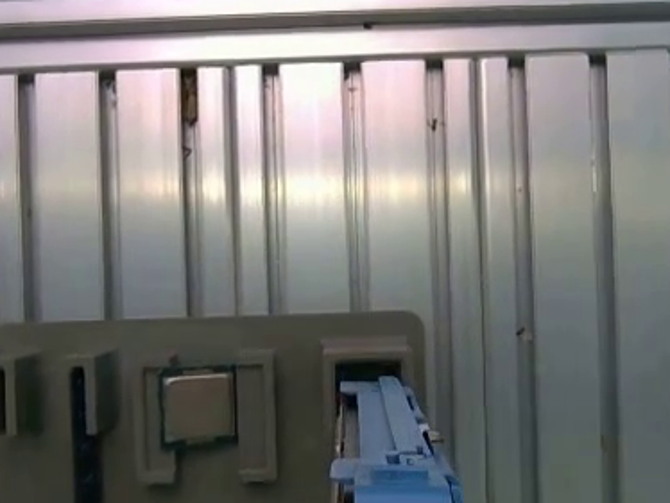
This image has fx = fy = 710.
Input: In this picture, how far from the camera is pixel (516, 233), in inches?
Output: About 13.6 in
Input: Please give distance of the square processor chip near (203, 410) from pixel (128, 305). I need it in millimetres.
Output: About 65 mm
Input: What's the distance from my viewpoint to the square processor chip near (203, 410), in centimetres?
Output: About 32.6 cm
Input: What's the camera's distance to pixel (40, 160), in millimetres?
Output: About 350 mm
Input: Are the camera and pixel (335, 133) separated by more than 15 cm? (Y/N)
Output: Y
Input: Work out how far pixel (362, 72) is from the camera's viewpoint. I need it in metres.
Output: About 0.349 m
